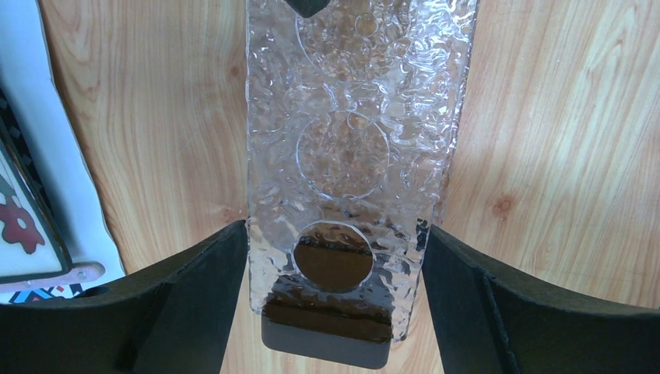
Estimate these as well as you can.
### I want to know how far pixel (455, 353) is from the camera. Roughly is fine. Write numbers in words.
One hundred five millimetres.

### Which is closer to the camera if you compare pixel (518, 98) and pixel (273, 255)?
Pixel (273, 255).

### For this image, is pixel (626, 219) less than 400 millimetres away from the camera? True or false?
True.

### Pixel (273, 255) to pixel (604, 104), how far? Roughly is fine. Write numbers in words.
One hundred eighty-nine millimetres.

### Measure pixel (518, 98) to pixel (594, 126), straight line. Roughly is fine. Write numbers in words.
Forty-five millimetres.

### Could you estimate how far pixel (604, 104) is from the camera? Roughly is fine. Write numbers in words.
One hundred seventy-eight millimetres.

